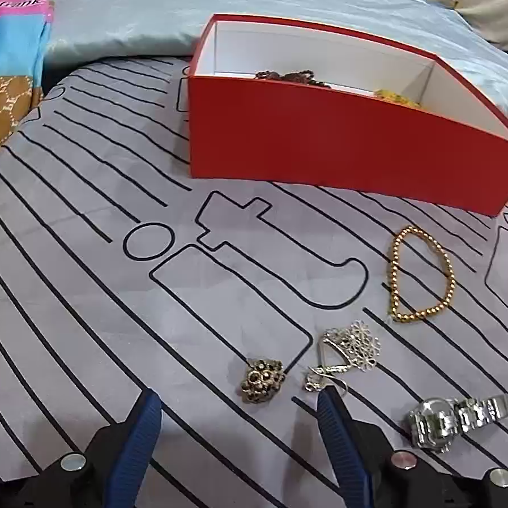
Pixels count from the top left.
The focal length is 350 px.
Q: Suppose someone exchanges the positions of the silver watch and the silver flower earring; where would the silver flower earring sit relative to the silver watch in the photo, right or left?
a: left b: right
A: b
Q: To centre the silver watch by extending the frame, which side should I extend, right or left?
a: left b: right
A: b
